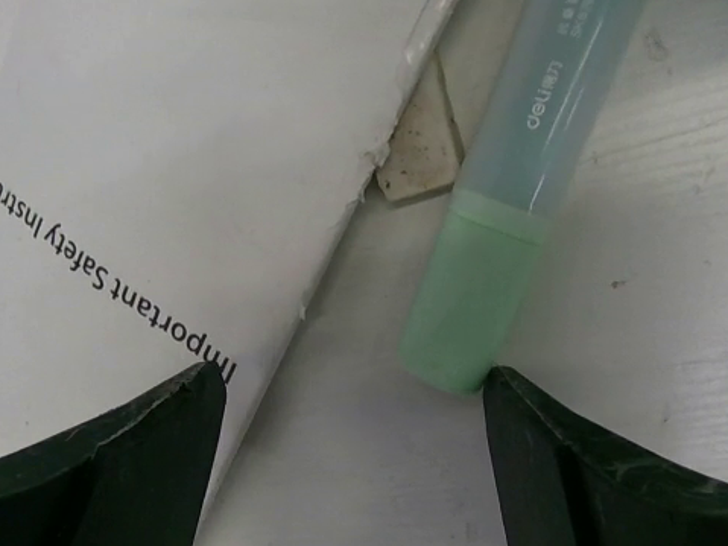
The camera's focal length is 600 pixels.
If every pixel's x is replaced by image width minus x, does the white safety booklet located at <125, 171> then sit to the right or left of the green highlighter located at <484, 285>?
right
When the gripper slides sideways to push the white safety booklet located at <125, 171>, which side of the gripper leads, left or right, from the camera's view?
left
Say the green highlighter located at <484, 285> is blown leftward. Does it drift toward the middle or the edge of the image?
the middle
